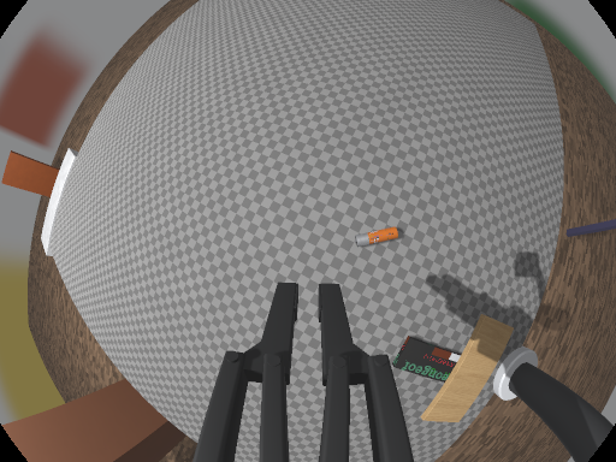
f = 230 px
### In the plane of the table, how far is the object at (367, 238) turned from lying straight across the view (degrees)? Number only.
11

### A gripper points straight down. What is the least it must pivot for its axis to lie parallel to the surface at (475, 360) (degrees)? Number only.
82

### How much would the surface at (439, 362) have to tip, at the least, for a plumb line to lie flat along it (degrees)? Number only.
90

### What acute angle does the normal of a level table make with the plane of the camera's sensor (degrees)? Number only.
79

